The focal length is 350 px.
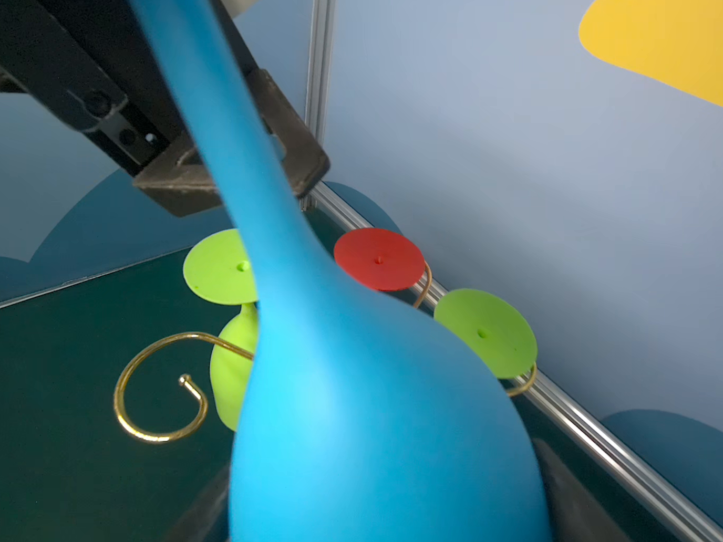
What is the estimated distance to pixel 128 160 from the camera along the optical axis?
0.439 feet

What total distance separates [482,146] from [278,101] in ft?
1.557

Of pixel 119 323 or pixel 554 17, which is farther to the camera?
pixel 119 323

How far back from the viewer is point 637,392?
49.1cm

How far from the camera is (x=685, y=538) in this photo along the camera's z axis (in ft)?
1.523

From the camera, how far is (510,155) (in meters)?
0.513

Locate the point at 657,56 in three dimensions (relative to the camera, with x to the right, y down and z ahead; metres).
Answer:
(0.318, -0.215, 0.354)

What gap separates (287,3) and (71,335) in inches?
25.26

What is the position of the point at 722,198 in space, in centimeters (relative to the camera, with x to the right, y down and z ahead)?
(38.6, -7.2, 35.3)

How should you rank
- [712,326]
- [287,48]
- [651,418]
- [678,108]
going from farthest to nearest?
1. [287,48]
2. [651,418]
3. [712,326]
4. [678,108]

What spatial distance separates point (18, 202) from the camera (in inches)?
23.32

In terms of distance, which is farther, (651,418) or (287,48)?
(287,48)

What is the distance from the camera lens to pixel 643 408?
49.0 centimetres

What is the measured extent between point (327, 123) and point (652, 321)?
70.0cm

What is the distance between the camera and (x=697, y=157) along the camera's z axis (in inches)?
14.04

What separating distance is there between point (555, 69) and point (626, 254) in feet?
0.794

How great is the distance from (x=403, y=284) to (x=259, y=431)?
0.217 m

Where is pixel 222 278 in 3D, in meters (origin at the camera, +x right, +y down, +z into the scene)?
(-0.094, 0.004, 0.251)

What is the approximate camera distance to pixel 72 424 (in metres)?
0.494

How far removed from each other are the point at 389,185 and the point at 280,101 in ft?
1.983

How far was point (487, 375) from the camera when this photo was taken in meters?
0.076

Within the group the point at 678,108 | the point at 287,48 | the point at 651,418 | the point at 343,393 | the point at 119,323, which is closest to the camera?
the point at 343,393
